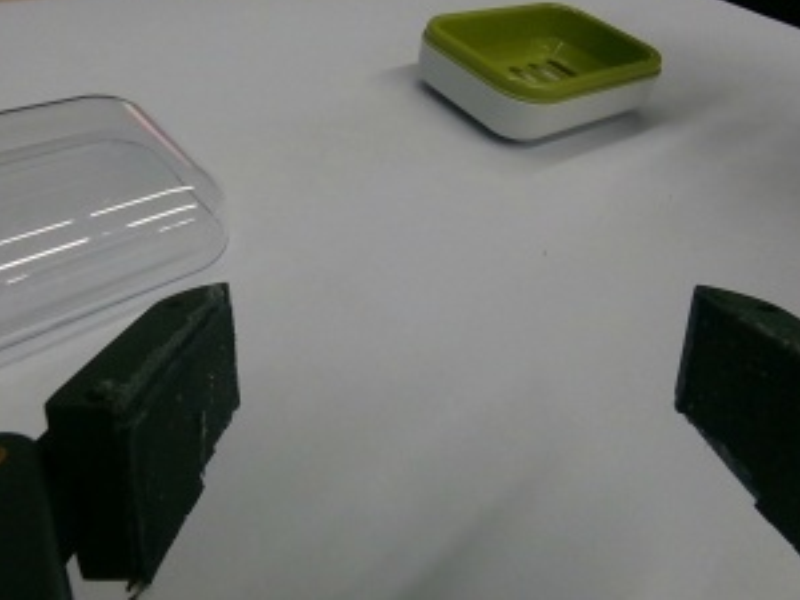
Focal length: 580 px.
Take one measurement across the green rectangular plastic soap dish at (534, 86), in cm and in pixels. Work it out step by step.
Actual size ≈ 13.9 cm
Opposite edges: (430, 82), (661, 57)
Size in pixels = √((661 − 430)² + (82 − 57)²) = 232 px
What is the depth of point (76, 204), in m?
0.224
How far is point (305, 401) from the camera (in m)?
0.183
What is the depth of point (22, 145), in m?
0.243
